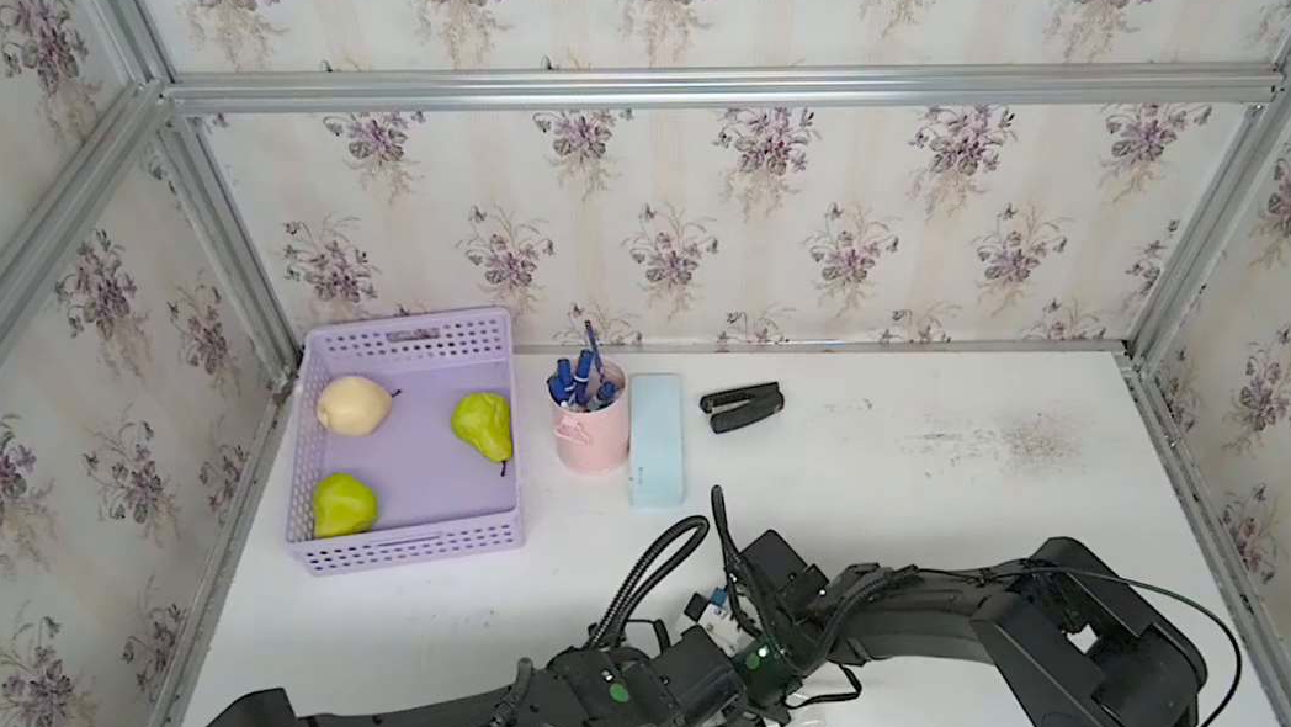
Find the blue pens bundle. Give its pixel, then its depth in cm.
(585, 383), 107.4 cm
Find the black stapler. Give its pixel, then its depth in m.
(743, 404), 1.134 m
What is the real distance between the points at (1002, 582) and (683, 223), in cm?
69.6
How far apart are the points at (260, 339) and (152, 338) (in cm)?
23.6
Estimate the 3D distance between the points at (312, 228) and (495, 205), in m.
0.234
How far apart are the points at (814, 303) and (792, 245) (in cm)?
10.3
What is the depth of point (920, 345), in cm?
127.5
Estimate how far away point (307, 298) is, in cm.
119.6
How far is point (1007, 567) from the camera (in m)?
0.594
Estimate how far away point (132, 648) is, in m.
0.933
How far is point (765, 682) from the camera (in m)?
0.816
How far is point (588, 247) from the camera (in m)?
1.154
